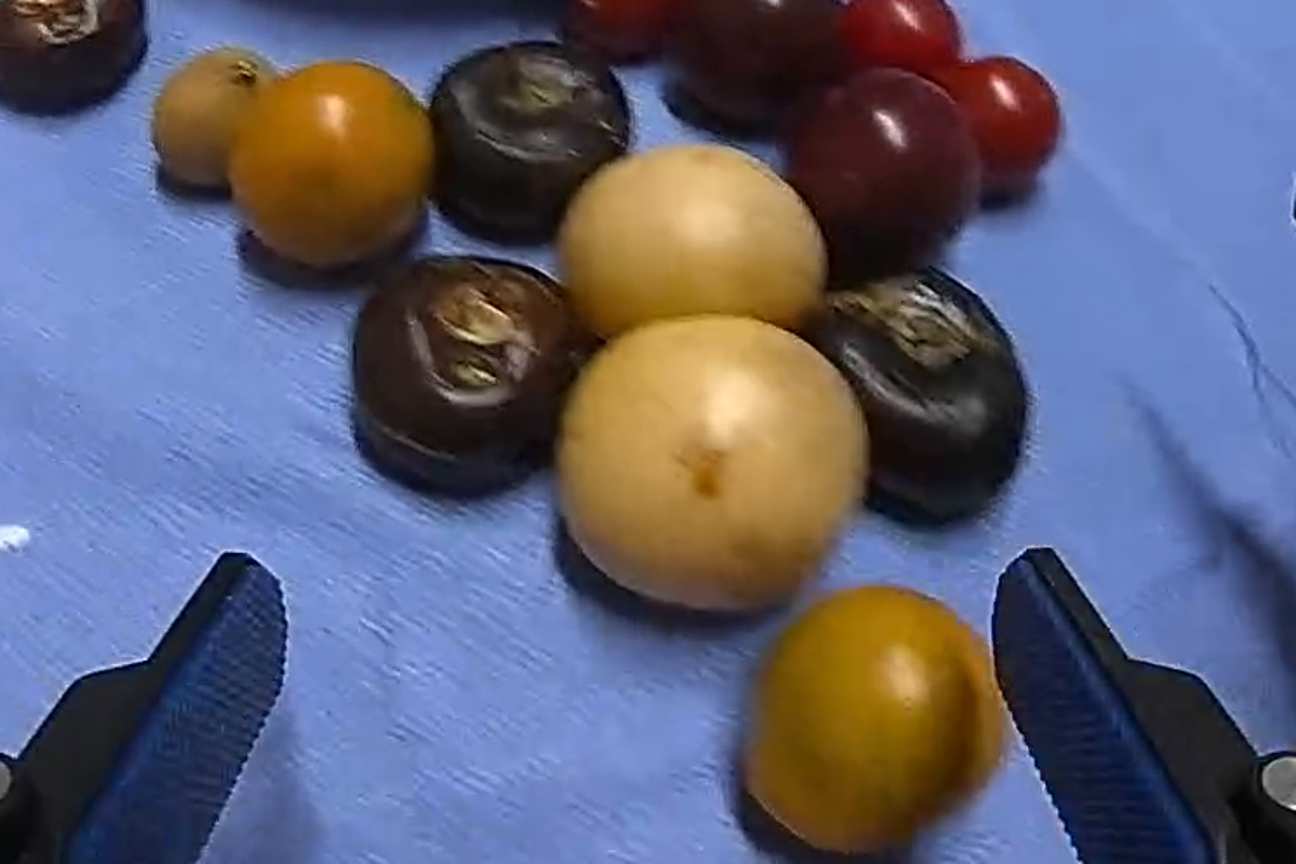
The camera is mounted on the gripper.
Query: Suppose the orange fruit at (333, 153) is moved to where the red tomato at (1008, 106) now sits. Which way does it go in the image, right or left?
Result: Right.
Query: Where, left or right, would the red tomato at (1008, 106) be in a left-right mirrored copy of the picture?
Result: Left.
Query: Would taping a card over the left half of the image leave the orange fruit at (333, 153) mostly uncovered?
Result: No.
